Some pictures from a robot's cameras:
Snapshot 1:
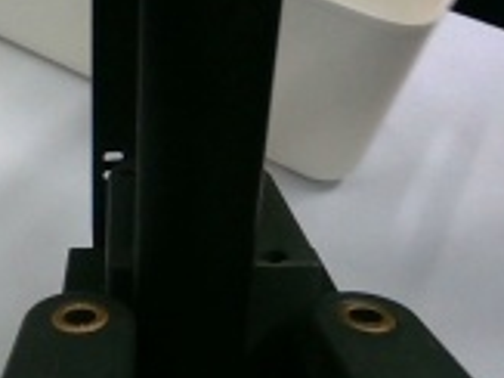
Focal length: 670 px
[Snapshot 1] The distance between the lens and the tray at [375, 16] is 0.272m.
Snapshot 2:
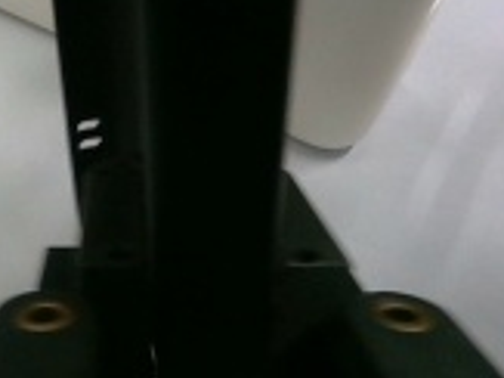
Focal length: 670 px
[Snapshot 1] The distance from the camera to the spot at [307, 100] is 0.306m.
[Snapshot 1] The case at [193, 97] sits 0.064m from the camera.
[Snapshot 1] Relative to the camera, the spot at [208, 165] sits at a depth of 0.067m.
